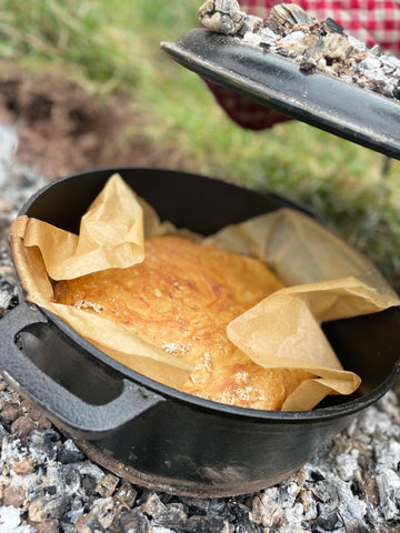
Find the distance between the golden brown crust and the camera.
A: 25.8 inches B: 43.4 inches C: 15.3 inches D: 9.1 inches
A
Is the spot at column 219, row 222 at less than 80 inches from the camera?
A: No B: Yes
B
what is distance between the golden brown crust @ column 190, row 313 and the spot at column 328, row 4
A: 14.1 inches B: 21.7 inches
A
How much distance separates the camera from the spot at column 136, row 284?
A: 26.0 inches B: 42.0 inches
A
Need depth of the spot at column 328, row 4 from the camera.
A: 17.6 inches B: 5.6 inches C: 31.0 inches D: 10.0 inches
C
